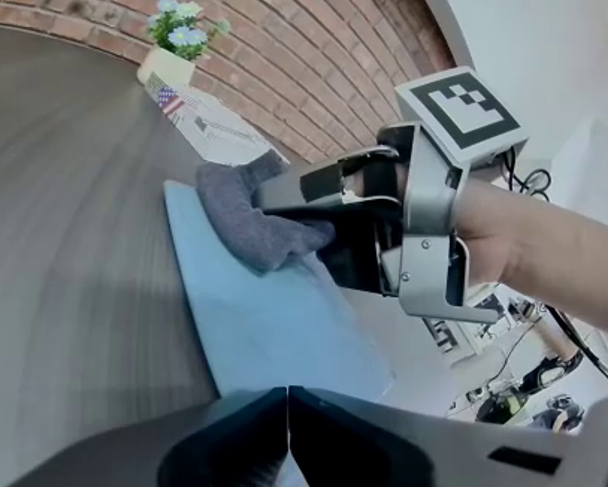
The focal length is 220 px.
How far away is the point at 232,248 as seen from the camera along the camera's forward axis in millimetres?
154

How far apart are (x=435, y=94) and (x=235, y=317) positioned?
180mm

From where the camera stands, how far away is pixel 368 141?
851mm

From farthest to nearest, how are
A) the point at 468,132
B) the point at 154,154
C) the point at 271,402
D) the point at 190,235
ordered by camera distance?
the point at 154,154 > the point at 190,235 > the point at 468,132 > the point at 271,402

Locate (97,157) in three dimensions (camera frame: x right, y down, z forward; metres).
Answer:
(-0.164, -0.077, 0.139)

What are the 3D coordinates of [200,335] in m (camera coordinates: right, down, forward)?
(-0.051, 0.045, 0.099)

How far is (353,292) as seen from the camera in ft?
0.905

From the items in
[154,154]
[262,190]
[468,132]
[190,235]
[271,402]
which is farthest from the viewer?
[154,154]

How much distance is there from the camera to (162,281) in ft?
0.366

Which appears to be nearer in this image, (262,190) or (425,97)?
(425,97)

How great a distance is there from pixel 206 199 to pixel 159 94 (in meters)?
0.293

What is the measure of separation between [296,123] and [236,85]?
0.724 ft

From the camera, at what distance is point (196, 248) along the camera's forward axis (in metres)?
0.136

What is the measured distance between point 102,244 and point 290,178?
4.92 inches

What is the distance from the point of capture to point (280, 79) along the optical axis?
23.54 inches

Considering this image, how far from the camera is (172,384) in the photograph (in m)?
0.077

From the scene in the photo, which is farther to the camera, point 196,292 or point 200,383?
point 196,292

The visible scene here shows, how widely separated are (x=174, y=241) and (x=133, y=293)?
0.046m

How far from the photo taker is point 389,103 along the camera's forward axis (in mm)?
764

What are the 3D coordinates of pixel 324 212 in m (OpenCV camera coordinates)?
(0.014, -0.021, 0.152)

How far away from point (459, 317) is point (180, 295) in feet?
0.526

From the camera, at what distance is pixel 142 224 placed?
0.422ft
